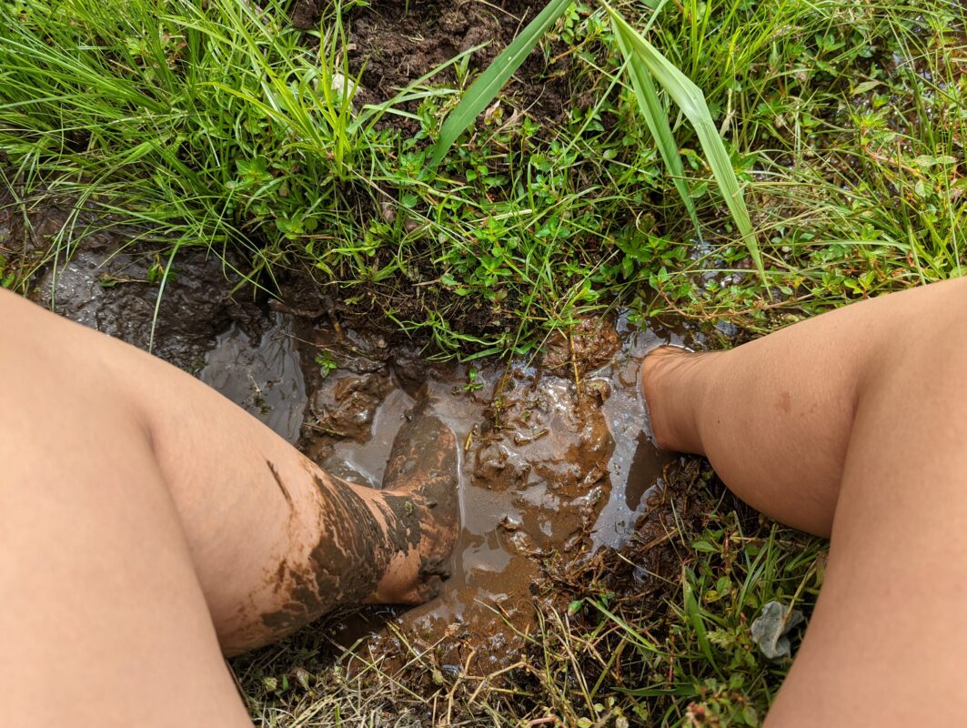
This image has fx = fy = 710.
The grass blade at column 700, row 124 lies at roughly 67.3 centimetres from the camera.
